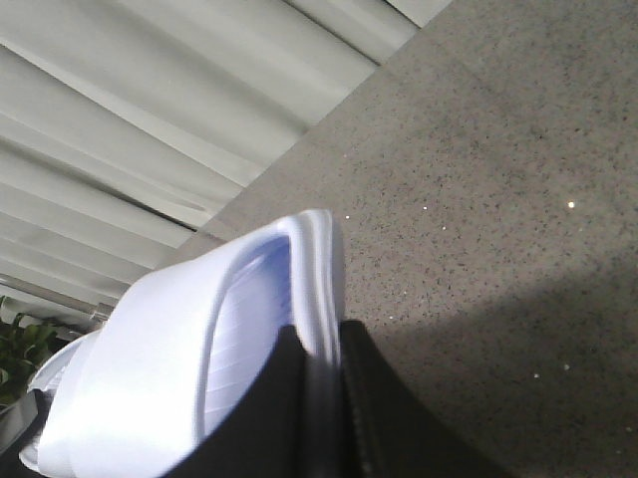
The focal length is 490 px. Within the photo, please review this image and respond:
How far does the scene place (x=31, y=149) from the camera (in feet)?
2.928

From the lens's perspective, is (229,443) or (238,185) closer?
(229,443)

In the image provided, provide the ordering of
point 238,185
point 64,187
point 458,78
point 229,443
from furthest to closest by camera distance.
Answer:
point 64,187 > point 238,185 > point 458,78 > point 229,443

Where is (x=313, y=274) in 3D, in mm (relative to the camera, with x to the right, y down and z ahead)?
(-2, 11, 114)

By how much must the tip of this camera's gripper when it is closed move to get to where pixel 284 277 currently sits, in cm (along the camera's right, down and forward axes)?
(-1.3, -1.6, 4.1)

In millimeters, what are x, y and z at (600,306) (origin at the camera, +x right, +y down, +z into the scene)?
(152, 42, 269)

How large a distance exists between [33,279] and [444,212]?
1.273m

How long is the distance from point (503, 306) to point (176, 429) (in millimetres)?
246

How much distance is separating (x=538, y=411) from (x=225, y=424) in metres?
0.249

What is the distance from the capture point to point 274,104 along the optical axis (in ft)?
2.480

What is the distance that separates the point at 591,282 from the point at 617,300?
0.018m

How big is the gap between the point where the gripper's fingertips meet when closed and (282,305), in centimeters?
4.5

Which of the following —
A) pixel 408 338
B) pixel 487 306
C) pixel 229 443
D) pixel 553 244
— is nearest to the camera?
pixel 229 443

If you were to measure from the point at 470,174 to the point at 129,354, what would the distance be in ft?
1.046

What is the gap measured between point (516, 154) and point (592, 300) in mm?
135

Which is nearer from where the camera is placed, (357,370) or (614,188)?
(357,370)

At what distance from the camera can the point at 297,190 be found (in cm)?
69.7

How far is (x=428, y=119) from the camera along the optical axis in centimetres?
49.2

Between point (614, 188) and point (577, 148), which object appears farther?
point (577, 148)

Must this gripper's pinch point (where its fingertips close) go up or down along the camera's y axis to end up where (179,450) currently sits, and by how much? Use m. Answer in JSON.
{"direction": "down", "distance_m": 0.027}

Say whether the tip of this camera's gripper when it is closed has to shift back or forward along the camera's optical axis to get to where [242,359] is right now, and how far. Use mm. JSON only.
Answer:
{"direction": "forward", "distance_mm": 48}

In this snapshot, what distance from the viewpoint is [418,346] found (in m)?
0.369

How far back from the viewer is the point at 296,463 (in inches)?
2.60

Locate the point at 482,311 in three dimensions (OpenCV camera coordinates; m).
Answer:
(0.109, 0.056, 0.333)

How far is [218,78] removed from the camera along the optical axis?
2.383ft

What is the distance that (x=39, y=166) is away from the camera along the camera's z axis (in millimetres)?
924

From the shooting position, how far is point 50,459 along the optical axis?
232mm
